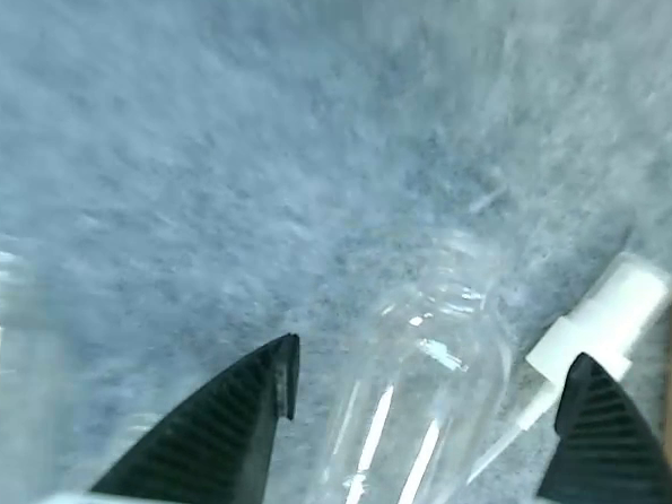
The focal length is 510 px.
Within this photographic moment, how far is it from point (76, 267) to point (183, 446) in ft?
0.275

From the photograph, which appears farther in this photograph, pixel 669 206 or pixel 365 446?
pixel 365 446

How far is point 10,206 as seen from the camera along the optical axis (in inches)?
5.77

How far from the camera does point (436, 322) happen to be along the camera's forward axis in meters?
0.155

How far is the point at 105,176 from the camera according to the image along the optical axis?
0.144 metres

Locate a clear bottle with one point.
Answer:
(417,437)

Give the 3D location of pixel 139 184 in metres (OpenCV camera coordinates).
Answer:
(-0.055, -0.019, 0.145)

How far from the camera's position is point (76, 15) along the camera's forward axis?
133 mm

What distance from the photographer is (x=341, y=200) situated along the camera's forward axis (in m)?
0.146

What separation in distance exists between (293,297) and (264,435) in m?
0.054

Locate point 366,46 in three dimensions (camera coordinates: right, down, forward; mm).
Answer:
(8, -54, 135)

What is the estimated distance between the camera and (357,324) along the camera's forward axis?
6.11 inches

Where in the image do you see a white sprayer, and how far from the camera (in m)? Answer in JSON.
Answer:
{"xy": [603, 316], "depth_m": 0.138}

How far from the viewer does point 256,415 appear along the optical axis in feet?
0.330

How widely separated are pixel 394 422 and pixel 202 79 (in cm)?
11.7

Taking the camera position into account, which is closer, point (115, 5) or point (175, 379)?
point (115, 5)

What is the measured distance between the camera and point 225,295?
153 mm

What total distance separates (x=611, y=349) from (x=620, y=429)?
53 millimetres
